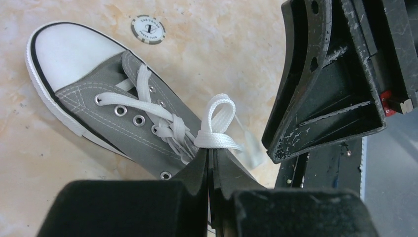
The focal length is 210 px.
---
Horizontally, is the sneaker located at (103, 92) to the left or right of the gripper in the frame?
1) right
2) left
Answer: 2) left
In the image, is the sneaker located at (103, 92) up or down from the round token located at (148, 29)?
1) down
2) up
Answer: 1) down
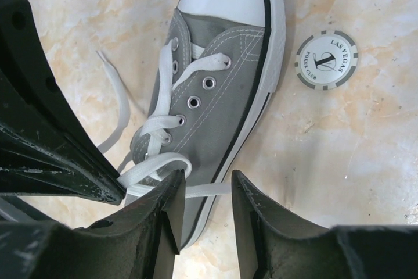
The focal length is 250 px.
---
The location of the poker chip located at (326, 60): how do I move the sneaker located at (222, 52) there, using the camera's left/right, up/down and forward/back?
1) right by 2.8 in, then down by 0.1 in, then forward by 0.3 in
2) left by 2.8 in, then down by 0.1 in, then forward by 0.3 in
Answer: 1) right by 2.8 in, then down by 0.1 in, then forward by 0.3 in
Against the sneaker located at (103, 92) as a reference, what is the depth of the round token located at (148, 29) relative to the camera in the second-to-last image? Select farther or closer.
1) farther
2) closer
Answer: 1) farther
